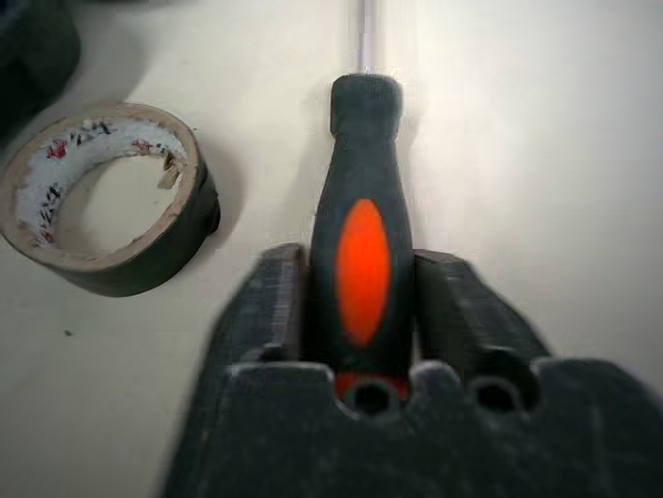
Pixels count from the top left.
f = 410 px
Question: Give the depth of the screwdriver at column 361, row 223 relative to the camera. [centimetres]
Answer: 9.6 centimeters

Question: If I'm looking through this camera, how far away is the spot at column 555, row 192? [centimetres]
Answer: 11.3 centimeters

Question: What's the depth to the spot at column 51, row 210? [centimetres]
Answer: 11.0 centimeters

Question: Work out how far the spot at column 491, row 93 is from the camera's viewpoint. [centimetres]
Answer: 13.0 centimeters

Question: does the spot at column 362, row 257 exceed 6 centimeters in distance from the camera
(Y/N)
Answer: Y

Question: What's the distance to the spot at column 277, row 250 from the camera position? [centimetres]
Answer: 9.7 centimeters

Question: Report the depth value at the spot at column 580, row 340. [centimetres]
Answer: 9.7 centimeters

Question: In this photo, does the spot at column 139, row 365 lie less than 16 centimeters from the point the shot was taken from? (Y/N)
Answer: Y

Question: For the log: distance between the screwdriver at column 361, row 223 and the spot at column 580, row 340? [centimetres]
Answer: 6.0 centimeters

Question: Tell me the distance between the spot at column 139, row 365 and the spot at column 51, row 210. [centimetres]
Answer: 5.0 centimeters

